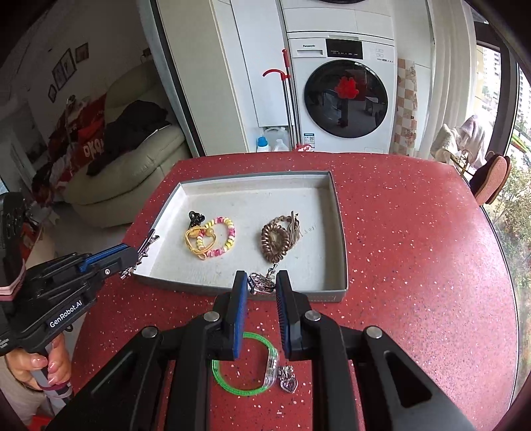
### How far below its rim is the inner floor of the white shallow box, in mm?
approx. 29 millimetres

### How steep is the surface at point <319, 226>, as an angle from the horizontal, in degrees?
approx. 1 deg

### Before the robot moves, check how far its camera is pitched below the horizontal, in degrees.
approx. 45 deg

